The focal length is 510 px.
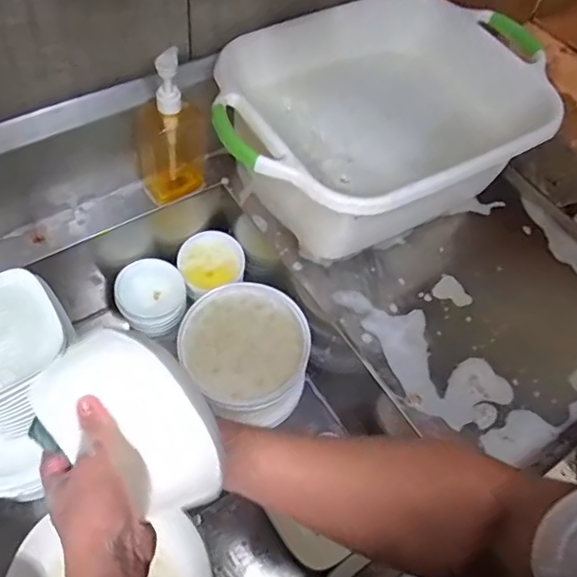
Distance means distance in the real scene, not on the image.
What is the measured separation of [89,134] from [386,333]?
0.492m

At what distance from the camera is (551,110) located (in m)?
0.719

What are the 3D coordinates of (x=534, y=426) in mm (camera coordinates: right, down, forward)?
(302, 171, 662)

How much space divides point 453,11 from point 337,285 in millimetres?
435

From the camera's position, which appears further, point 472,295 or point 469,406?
point 472,295

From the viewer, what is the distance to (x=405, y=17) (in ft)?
2.527

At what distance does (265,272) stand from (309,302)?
0.568ft

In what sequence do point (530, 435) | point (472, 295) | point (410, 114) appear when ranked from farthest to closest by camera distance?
point (410, 114)
point (472, 295)
point (530, 435)

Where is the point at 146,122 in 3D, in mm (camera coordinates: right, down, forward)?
(-198, -230, 699)

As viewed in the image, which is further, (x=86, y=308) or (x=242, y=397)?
(x=86, y=308)

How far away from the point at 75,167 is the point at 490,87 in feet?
2.010

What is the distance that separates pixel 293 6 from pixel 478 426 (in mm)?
621

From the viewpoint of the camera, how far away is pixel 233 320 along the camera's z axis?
741 millimetres

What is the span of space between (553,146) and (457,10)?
27.2 centimetres

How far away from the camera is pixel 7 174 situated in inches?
27.00

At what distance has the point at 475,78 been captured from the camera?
777mm

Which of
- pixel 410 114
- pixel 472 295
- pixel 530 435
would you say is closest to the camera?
pixel 530 435

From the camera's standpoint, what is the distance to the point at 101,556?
35.3cm

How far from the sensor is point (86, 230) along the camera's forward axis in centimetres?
76.0

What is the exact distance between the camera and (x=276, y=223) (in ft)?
2.570

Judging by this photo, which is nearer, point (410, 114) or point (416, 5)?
point (416, 5)

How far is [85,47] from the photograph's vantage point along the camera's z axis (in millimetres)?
602

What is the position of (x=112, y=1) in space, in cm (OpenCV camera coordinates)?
(-20.6, -33.7, 58.7)
